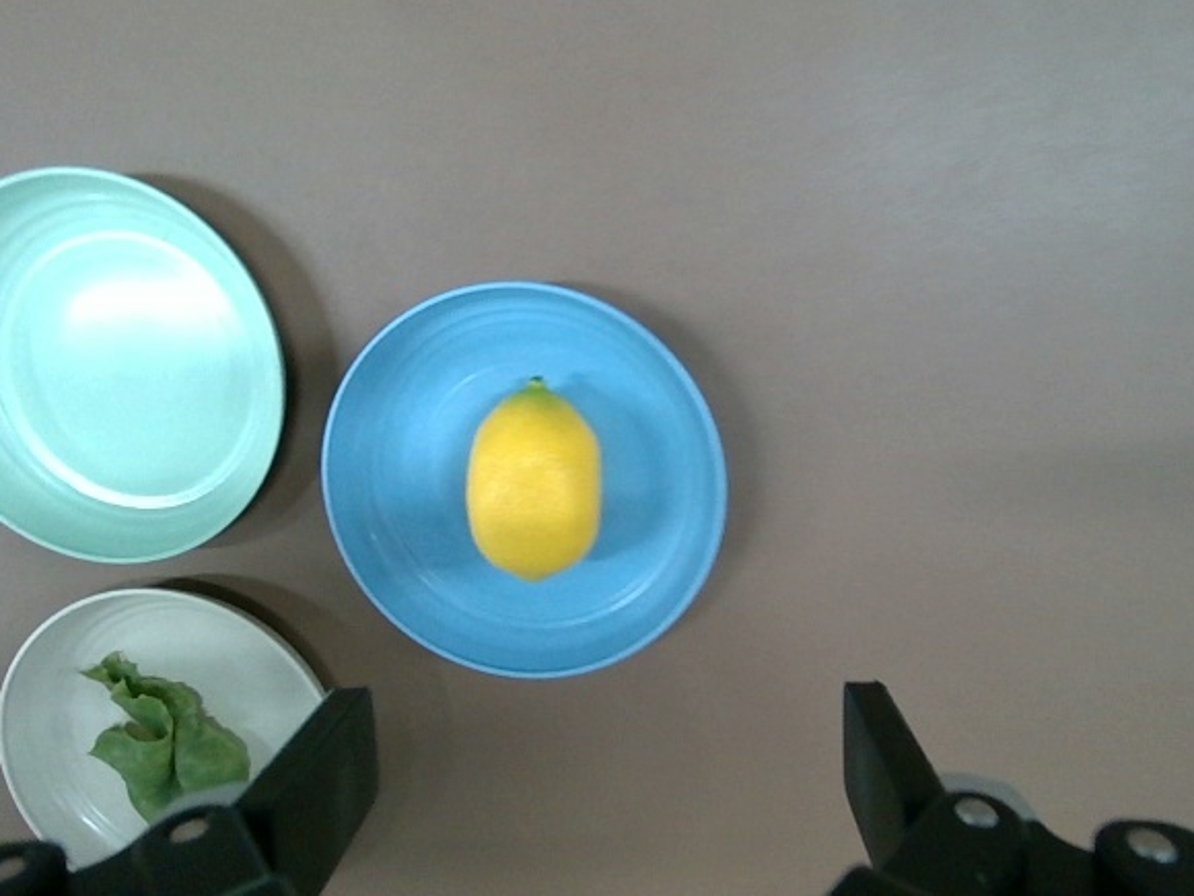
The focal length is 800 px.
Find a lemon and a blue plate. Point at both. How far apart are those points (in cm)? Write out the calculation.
Lemon: at (532, 468), depth ≈ 33.9 cm
Blue plate: at (414, 400), depth ≈ 39.1 cm
Offset in the image plane ≈ 7.2 cm
Depth offset = 39.1 - 33.9 = 5.2 cm
Straight-line distance = sqrt(offset in the image plane^2 + depth offset^2) = sqrt(7.2^2 + 5.2^2) = 8.9 cm
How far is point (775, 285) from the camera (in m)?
0.378
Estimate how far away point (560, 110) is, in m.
0.372
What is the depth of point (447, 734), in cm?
43.7
